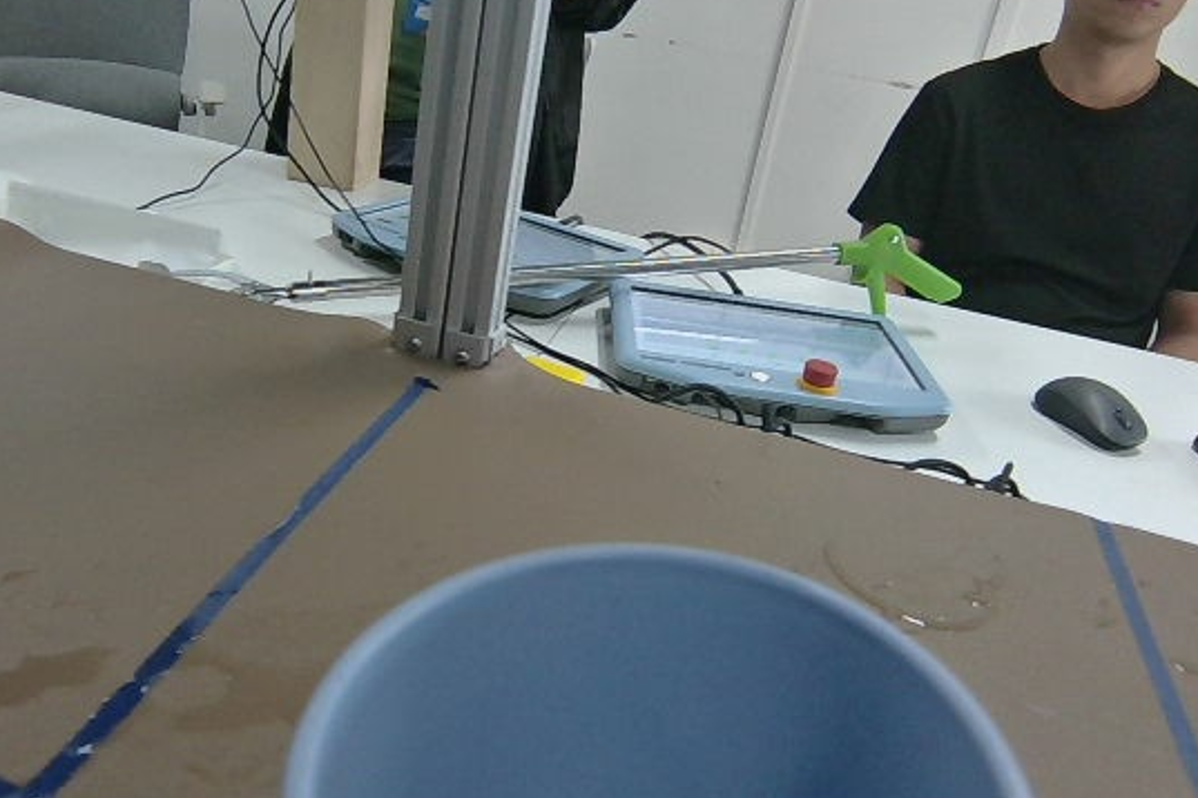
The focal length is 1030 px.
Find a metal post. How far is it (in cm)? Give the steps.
Position in the image: (482, 72)
Edges: (425, 72), (537, 89)
Apparent size = sqrt((537 - 425)**2 + (89 - 72)**2) = 113 px
Real size ~ 6.5 cm
Distance from the camera = focal length * real size / apparent size = 1030 * 6.5 / 113 = 59.2 cm
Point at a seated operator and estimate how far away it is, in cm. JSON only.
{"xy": [1096, 119], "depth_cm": 137.5}
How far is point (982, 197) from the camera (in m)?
1.41
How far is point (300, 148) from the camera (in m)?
1.33
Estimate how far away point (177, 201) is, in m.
1.19
